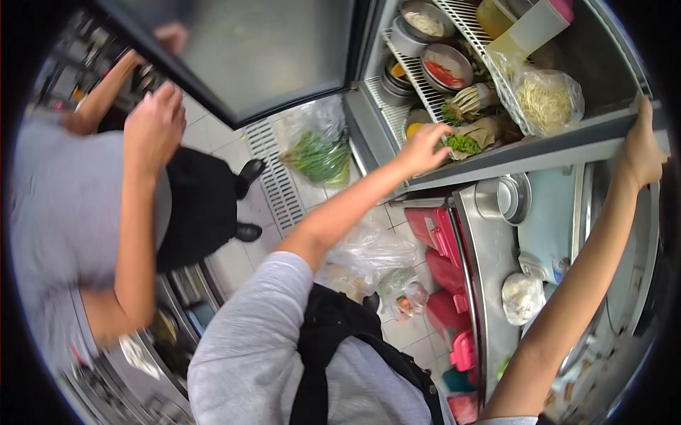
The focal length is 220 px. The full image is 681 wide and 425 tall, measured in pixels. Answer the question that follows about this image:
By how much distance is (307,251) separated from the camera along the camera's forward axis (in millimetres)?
320

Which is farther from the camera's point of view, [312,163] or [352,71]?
[312,163]

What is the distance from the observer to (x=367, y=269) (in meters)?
1.117

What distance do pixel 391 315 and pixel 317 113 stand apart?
1.125 meters

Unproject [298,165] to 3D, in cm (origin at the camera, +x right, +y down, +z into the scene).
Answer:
(-24.1, -24.3, 109.5)

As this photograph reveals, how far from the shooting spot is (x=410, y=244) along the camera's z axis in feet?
3.748

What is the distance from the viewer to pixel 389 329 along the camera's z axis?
125.8cm

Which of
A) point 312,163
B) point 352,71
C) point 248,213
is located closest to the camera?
point 352,71

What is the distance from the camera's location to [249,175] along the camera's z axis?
47.36 inches

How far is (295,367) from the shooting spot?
149 mm

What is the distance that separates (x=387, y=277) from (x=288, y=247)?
1.049m

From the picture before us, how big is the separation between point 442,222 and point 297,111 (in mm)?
953

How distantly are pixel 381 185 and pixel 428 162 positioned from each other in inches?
4.06

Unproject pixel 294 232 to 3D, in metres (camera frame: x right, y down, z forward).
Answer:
(-0.075, 0.030, 0.321)

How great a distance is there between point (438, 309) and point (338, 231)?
1.111 m

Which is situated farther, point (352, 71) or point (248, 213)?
point (248, 213)

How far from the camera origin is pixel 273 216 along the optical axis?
1.270m

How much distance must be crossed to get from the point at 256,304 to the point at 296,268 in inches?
3.18

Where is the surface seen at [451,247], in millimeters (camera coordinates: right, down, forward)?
(409, 133, 757)

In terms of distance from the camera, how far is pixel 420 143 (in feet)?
1.204

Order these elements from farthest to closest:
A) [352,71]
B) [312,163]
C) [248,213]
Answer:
[248,213], [312,163], [352,71]

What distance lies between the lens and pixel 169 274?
2.519ft
